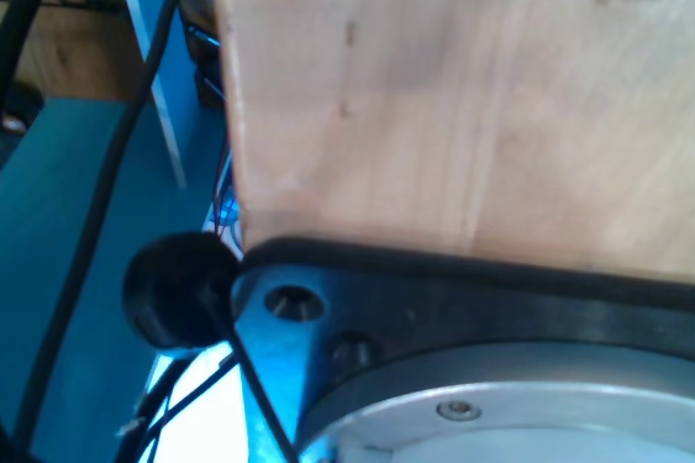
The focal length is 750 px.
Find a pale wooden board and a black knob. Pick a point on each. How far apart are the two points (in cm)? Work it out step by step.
Pale wooden board: at (454, 56), depth ≈ 11.2 cm
Black knob: at (175, 289), depth ≈ 16.0 cm
Offset across the image ≈ 6.8 cm
Depth offset = 16.0 - 11.2 = 4.8 cm
Total distance = sqrt(offset across the image^2 + depth offset^2) = sqrt(6.8^2 + 4.8^2) = 8.3 cm
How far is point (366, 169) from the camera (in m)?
0.131
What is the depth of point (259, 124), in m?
0.127
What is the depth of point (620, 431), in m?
0.143
